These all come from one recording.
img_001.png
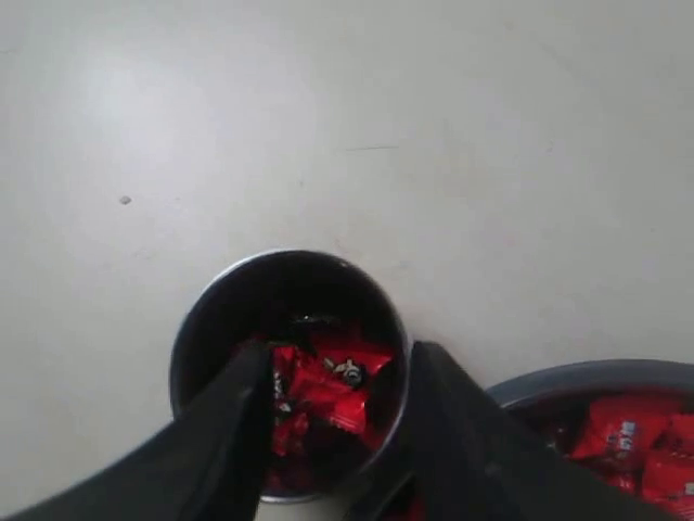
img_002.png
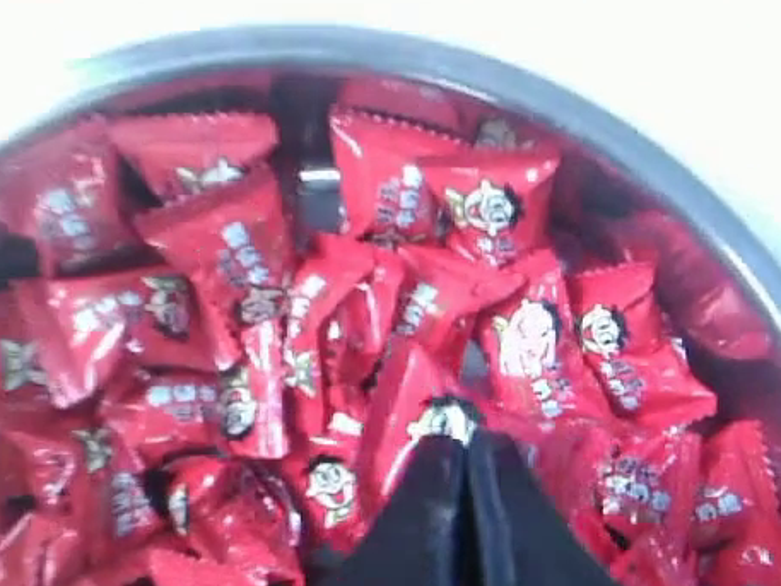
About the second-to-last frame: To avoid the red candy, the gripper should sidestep left.
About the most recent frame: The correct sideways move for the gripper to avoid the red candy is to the right.
